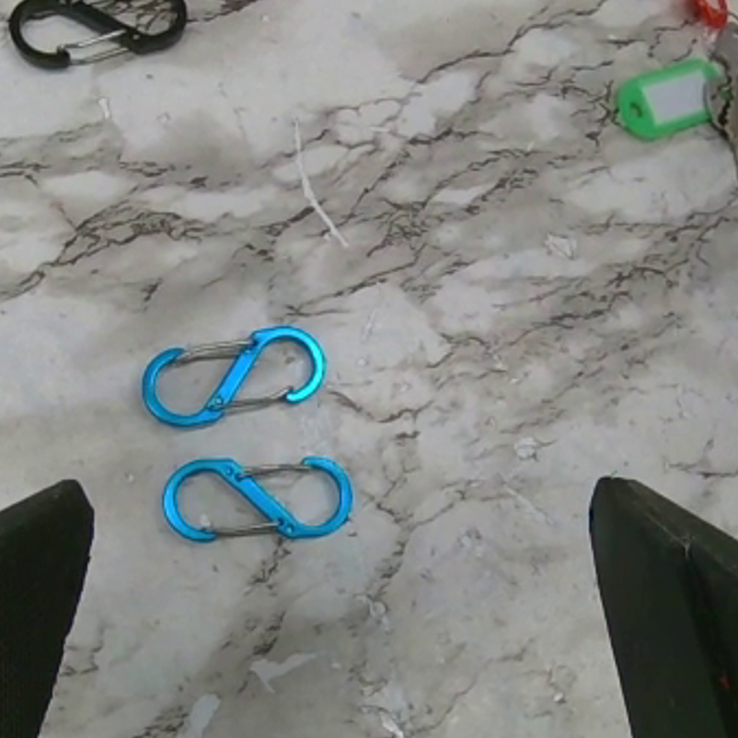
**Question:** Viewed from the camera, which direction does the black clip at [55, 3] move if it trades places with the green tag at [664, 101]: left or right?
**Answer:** Right.

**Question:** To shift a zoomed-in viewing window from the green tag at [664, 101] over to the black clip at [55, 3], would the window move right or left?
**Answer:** Left.

